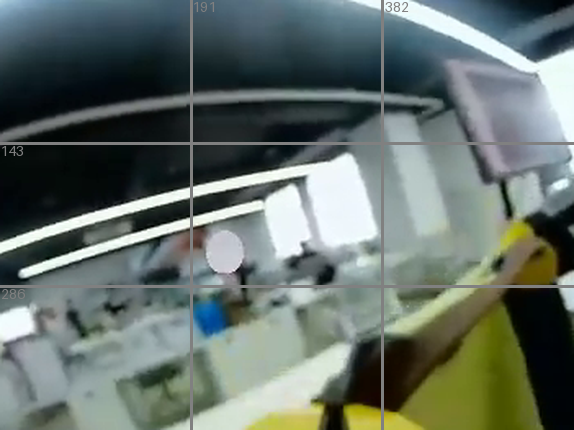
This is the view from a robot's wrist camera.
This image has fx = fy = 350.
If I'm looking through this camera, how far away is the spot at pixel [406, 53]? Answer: 3.55m
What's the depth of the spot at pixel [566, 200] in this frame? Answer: 0.19m
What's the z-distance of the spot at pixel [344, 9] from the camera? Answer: 2.62m
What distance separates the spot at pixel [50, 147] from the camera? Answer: 2.81m
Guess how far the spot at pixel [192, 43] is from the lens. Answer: 2.48m
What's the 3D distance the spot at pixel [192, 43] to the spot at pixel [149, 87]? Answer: 0.60m
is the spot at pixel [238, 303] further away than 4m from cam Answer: no
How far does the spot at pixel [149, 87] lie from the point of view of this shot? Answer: 2.80m
